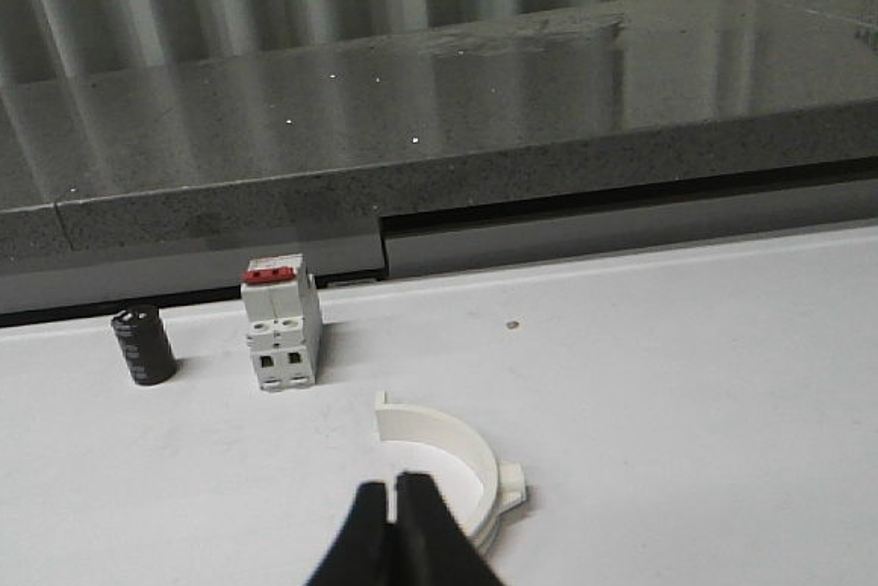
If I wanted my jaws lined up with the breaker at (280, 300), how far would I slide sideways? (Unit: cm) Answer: left by 7.2 centimetres
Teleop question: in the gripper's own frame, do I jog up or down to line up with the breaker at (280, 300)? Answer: down
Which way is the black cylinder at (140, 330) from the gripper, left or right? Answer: left
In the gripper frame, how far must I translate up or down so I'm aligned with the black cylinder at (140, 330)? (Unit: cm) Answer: down by 9.6 centimetres
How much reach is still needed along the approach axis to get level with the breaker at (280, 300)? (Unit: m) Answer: 0.335 metres
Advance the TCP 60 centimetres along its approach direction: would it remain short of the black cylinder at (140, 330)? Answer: no
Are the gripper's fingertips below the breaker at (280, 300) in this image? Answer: yes
